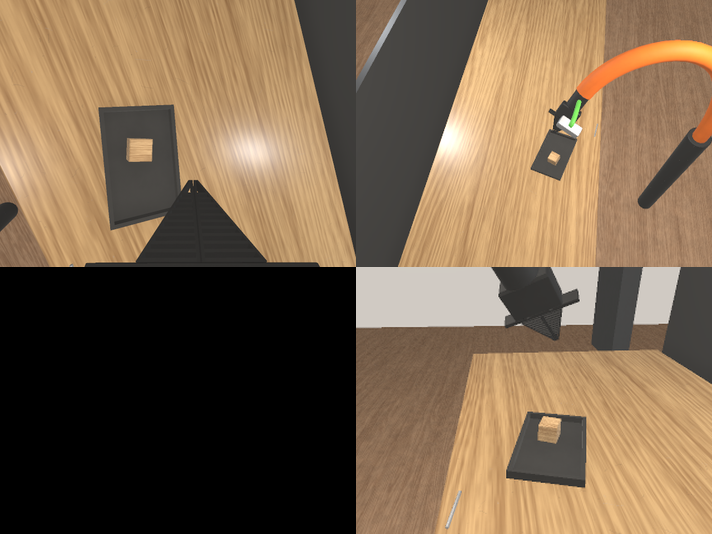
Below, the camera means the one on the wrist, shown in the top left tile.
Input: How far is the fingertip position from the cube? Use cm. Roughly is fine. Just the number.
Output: 16
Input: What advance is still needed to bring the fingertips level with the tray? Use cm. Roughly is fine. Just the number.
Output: 13
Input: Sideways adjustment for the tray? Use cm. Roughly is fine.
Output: left: 8
